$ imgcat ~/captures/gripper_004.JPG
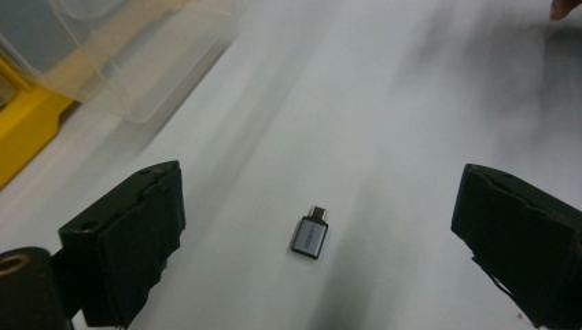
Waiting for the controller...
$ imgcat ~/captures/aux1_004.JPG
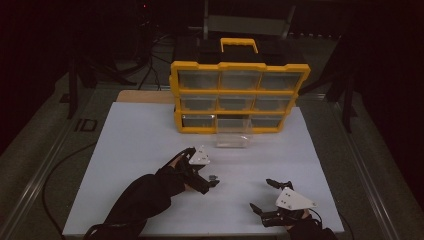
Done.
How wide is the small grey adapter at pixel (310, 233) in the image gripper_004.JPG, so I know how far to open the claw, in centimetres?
1.4
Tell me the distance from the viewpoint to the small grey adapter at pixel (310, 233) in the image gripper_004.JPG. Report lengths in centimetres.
15.2
